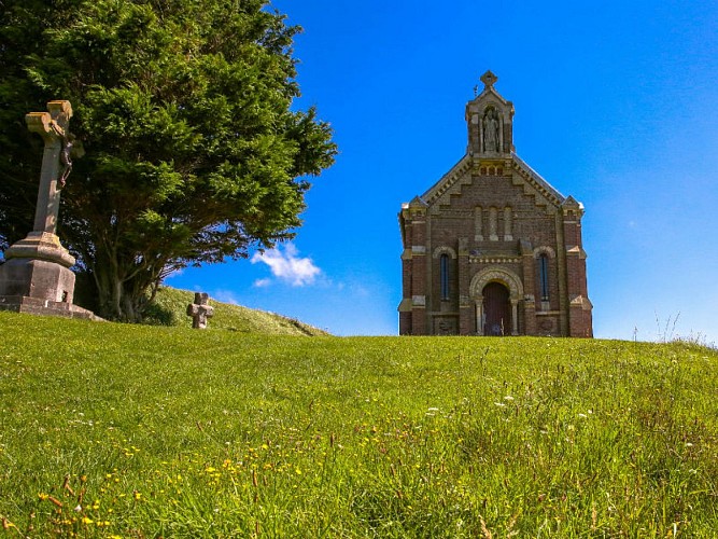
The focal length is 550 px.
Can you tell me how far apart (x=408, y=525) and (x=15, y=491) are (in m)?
3.17

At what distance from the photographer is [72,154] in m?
17.3

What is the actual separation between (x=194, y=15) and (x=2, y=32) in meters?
6.48

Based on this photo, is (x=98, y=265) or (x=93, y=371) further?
(x=98, y=265)

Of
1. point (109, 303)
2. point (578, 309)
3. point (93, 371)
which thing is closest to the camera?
point (93, 371)

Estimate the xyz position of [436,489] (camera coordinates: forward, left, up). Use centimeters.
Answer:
(328, -46, -130)

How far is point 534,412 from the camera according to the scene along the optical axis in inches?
203

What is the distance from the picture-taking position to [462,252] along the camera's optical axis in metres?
29.8

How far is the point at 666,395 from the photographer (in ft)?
20.9

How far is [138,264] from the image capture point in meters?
20.8

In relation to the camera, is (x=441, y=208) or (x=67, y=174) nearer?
(x=67, y=174)

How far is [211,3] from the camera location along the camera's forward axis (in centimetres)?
2161

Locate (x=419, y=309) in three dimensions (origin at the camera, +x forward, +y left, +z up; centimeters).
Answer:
(2897, -316, -211)

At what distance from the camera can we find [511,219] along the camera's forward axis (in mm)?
31031

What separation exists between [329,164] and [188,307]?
8263mm

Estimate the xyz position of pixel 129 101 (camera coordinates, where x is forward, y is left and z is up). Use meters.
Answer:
(16.86, 6.99, 5.10)

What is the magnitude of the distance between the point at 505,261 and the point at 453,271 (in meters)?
2.78

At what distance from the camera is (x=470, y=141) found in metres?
32.6

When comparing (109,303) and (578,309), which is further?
(578,309)

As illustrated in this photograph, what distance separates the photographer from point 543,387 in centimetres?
658

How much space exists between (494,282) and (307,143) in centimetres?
1310

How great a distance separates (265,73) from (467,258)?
14.3 metres

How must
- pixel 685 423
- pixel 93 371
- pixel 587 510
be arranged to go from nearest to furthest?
pixel 587 510 → pixel 685 423 → pixel 93 371
